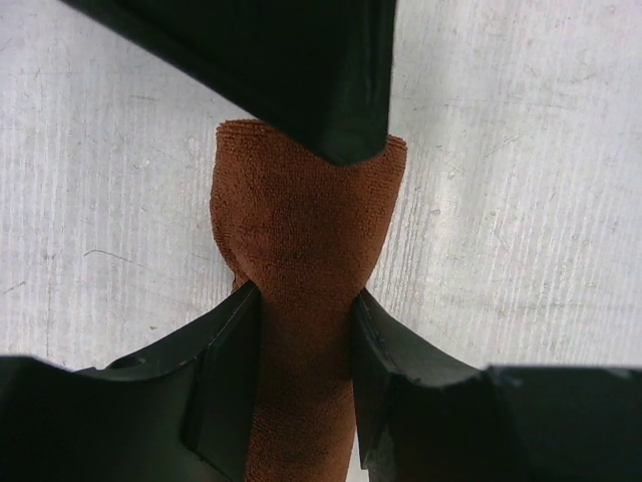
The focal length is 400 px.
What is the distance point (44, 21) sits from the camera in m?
0.151

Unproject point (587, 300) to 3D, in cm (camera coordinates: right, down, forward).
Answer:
(13.1, 2.7, 19.0)

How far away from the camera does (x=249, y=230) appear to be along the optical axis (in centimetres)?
12.5

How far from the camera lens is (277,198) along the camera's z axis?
11.8 cm

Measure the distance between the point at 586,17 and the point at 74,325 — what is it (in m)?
0.259

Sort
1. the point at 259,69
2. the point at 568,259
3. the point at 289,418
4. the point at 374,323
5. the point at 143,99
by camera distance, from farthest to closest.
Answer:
the point at 568,259 → the point at 143,99 → the point at 289,418 → the point at 374,323 → the point at 259,69

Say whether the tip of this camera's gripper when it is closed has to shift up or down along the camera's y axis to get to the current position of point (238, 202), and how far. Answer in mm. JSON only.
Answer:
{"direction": "up", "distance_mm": 31}

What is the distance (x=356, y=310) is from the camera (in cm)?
11.7

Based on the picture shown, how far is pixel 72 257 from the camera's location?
0.168 m

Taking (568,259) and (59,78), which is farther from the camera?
(568,259)

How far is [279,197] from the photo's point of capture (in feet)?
0.386

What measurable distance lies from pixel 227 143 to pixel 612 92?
16.9 centimetres

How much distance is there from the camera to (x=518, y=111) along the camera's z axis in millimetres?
171

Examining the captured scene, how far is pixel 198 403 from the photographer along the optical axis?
2.77 inches

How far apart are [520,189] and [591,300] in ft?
0.224

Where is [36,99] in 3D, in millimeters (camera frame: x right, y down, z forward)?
(-113, -58, 156)

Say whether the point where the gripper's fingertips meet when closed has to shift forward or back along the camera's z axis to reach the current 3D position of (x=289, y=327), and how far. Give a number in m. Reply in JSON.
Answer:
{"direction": "back", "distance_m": 0.021}

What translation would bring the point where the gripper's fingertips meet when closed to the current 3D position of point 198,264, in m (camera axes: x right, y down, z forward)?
(-0.048, -0.009, 0.024)

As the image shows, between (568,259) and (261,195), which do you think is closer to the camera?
(261,195)

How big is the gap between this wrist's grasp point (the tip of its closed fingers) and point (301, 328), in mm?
24

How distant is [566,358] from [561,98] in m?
0.125

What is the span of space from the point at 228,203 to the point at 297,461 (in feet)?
0.313

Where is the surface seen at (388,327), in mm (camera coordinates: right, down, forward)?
(17, 20, 98)

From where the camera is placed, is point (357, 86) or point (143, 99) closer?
point (357, 86)

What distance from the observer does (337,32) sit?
66 mm

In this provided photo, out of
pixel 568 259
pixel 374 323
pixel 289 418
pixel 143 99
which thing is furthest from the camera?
pixel 568 259

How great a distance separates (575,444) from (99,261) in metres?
0.181
